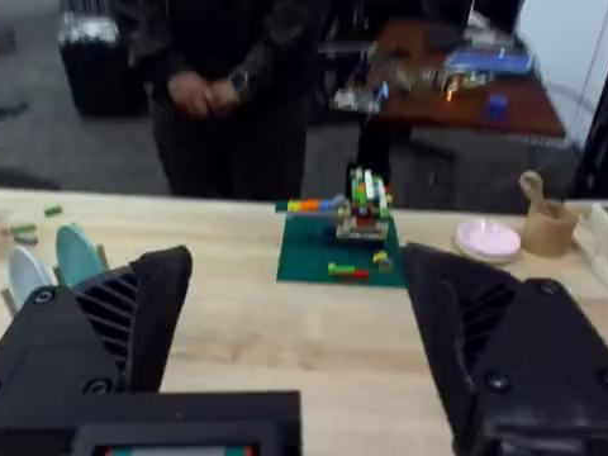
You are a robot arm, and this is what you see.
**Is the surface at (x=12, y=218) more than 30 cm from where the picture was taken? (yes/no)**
yes

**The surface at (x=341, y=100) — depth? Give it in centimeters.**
approximately 139.3 cm

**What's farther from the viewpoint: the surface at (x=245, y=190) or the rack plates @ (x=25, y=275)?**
the surface at (x=245, y=190)

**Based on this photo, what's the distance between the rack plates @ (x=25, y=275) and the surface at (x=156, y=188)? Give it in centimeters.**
approximately 217.6 cm

